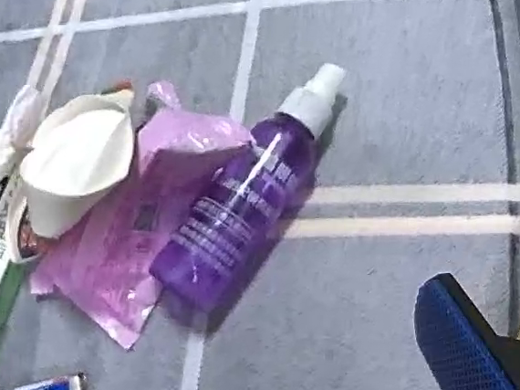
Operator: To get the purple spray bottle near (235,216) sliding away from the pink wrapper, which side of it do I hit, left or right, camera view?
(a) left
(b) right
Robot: a
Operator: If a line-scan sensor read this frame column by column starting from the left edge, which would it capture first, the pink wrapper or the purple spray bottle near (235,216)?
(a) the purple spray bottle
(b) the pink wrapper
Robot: b
